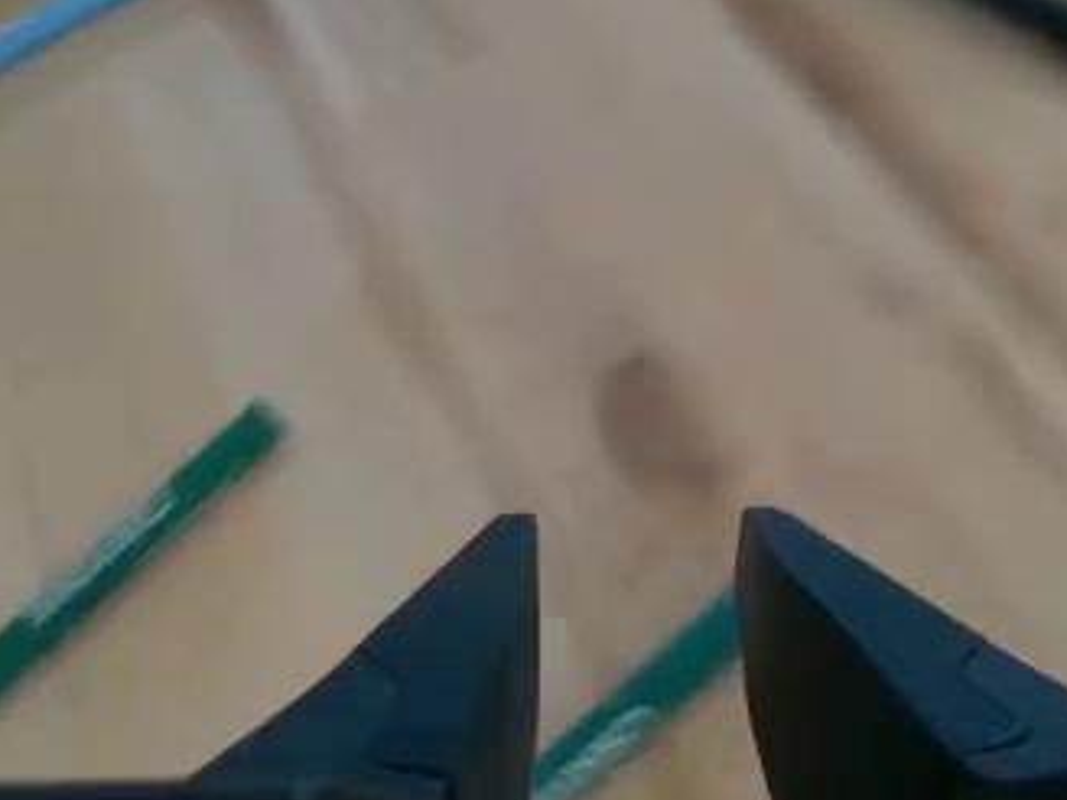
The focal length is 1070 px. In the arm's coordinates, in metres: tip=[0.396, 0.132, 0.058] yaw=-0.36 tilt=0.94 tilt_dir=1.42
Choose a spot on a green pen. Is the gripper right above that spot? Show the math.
Green pen: at (619, 723)
Where the gripper would land: (715, 704)
Error right in the image ≈ -0.015 m
Error up in the image ≈ -0.003 m
Image right, in the arm's axes = (cos(yaw), sin(yaw)) = (cos(-0.36), sin(-0.36)) = (0.936, -0.352)
Image up, in the arm's axes = (-sin(yaw), cos(yaw)) = (0.352, 0.936)
Move = error right × image right + error up × image up = -0.015 × (0.936, -0.352) + (-0.003) × (0.352, 0.936) = (-0.015, 0.002) m
Goal = tip + move = (0.396, 0.132) + (-0.015, 0.002) = (0.381, 0.134) m
Length of the move = √((-0.015)² + 0.002²) = 0.015 m
Lined up (within 0.02 m)? 0.015 < 0.02, so yes
